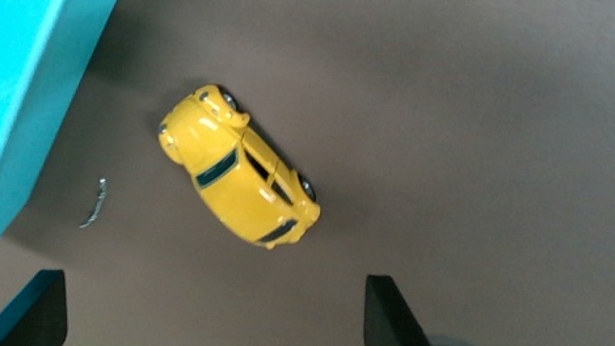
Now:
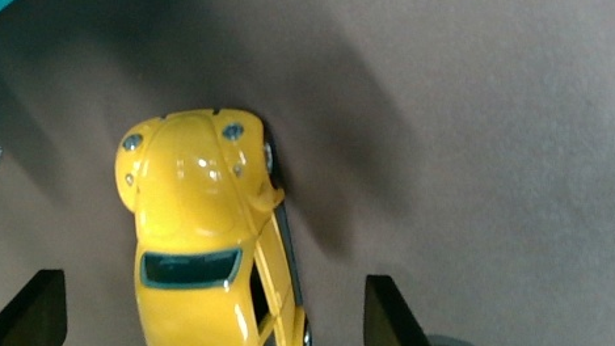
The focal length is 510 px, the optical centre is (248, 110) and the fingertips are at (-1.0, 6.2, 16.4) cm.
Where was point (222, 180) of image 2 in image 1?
[211, 121]
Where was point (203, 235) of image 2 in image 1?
[216, 151]
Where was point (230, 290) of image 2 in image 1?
[241, 168]
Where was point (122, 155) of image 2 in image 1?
[161, 136]
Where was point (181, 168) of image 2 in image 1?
[192, 128]
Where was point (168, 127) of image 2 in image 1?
[174, 113]
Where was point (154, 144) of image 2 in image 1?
[172, 124]
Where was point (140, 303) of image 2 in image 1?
[204, 198]
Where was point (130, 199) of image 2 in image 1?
[175, 156]
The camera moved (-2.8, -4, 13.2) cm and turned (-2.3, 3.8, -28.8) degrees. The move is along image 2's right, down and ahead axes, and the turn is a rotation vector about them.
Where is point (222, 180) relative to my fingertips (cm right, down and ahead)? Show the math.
In image 1: (211, 121)
Lens distortion: small
Without the rotation = (211, 121) rotated by (2.3, -3.8, 28.8) degrees = (182, 74)
Shift in y = 74 − 180 = -106 px
Pixels from centre = 74 − 110 = -36 px
Depth = (focal length × move down − pixels from centre × move ahead) ÷ shift = (510 × (-4) − (-36) × 13.2) ÷ (-106) = (-2040 − (-475.2)) ÷ (-106) = -1564.8 ÷ (-106) = 14.8 cm
Right of the camera = (x − centre x) × depth ÷ focal length = (222 − 248) × 14.8 ÷ 510 = -0.8 cm
Down from the camera = (y − centre y) × depth ÷ focal length = (180 − 110) × 14.8 ÷ 510 = 2.0 cm
Offset = (right, down, depth) − fingertips = (-0.8, 2.0, 14.8) − (-1.0, 6.2, 16.4) = (0.2, -4.2, -1.6) cm
Is that point where the fingertips would close? no
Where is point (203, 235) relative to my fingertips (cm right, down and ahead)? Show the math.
In image 1: (216, 151)
Lens distortion: small
Without the rotation = (216, 151) rotated by (2.3, -3.8, 28.8) degrees = (172, 103)
Shift in y = 103 − 235 = -132 px
Pixels from centre = 103 − 110 = -7 px
Depth = (focal length × move down − pixels from centre × move ahead) ÷ shift = (510 × (-4) − (-7) × 13.2) ÷ (-132) = (-2040 − (-92.4)) ÷ (-132) = -1947.6 ÷ (-132) = 14.8 cm
Right of the camera = (x − centre x) × depth ÷ focal length = (203 − 248) × 14.8 ÷ 510 = -1.3 cm
Down from the camera = (y − centre y) × depth ÷ focal length = (235 − 110) × 14.8 ÷ 510 = 3.6 cm
Offset = (right, down, depth) − fingertips = (-1.3, 3.6, 14.8) − (-1.0, 6.2, 16.4) = (-0.3, -2.6, -1.6) cm
Is that point where the fingertips would close? no
